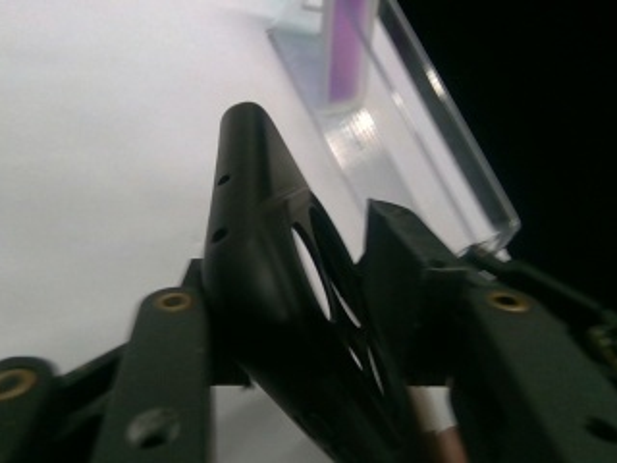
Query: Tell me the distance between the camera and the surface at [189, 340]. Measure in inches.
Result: 2.5
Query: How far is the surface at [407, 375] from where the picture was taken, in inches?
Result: 3.5
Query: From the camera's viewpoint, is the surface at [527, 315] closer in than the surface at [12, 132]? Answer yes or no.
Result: yes
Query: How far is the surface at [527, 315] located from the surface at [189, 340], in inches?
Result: 2.2
